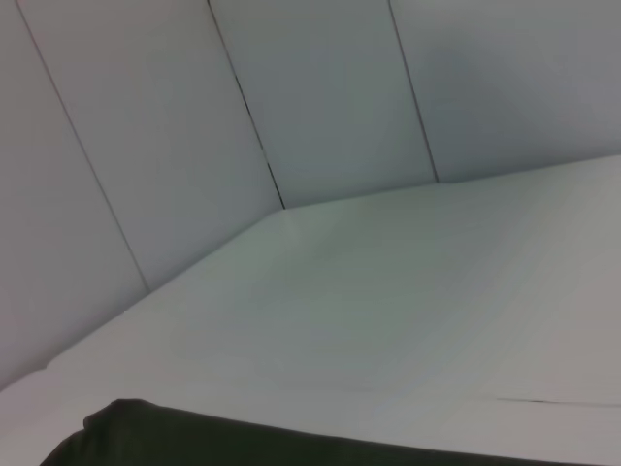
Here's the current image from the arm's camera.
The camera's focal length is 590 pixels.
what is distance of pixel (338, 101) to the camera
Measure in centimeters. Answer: 109.2 cm
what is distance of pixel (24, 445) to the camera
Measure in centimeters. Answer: 63.9 cm
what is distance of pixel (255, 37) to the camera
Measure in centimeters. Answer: 113.5 cm
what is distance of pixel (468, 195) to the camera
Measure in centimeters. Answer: 92.6 cm
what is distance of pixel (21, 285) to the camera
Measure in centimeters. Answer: 87.8 cm
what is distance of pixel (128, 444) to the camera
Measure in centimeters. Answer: 56.0 cm
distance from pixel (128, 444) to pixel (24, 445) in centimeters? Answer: 16.1 cm
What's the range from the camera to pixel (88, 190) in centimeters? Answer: 96.8 cm
